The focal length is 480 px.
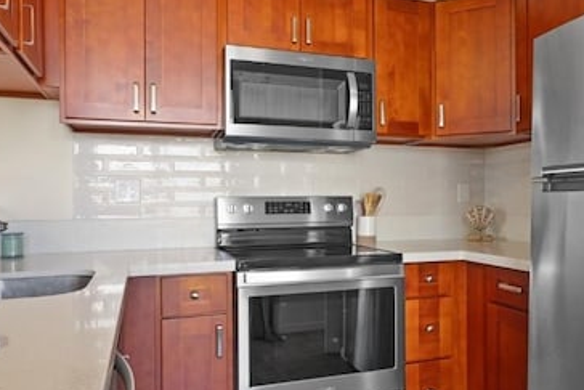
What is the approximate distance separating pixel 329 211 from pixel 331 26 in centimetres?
94

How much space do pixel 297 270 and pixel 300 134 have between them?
66 centimetres

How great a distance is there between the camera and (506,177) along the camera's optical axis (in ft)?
9.00

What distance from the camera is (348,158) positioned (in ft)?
8.83

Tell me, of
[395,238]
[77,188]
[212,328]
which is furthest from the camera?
[395,238]

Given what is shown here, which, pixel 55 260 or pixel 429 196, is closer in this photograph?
pixel 55 260

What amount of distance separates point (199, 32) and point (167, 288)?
1132mm

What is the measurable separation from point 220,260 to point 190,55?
0.93 m

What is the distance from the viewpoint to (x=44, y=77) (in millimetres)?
2005

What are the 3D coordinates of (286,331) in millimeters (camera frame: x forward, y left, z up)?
(1980, 19, -565)

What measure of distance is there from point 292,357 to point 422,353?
662 millimetres

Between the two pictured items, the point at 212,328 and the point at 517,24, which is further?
the point at 517,24

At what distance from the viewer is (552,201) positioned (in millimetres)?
1552

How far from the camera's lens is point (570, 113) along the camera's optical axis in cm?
150

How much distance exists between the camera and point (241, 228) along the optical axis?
245 cm

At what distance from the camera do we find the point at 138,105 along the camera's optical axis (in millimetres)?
2107

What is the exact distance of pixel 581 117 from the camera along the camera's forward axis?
145cm

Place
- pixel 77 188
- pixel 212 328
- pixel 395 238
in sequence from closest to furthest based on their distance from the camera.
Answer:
pixel 212 328 < pixel 77 188 < pixel 395 238

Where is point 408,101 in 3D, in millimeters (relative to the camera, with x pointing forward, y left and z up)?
(2479, -611, 483)

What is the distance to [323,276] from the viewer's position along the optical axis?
6.54 ft

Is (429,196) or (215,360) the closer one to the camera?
(215,360)

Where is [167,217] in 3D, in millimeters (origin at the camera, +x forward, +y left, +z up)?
(2395, 606, -112)

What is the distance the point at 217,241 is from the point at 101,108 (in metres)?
0.82
